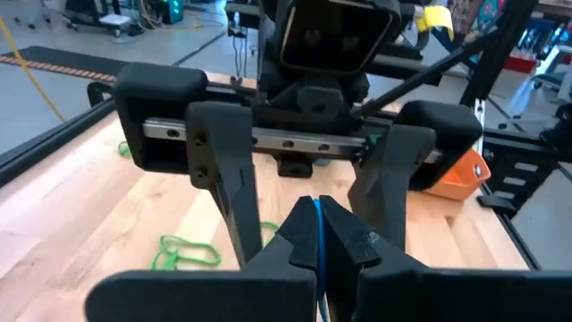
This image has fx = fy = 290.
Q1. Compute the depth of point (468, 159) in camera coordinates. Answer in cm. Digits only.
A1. 50.7

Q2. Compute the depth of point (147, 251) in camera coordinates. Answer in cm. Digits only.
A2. 33.6

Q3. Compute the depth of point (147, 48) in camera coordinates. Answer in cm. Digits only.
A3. 346.1

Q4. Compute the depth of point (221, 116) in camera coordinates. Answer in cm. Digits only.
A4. 12.5

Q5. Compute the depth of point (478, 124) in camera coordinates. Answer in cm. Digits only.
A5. 15.1

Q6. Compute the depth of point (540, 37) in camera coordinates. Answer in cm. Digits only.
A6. 368.4

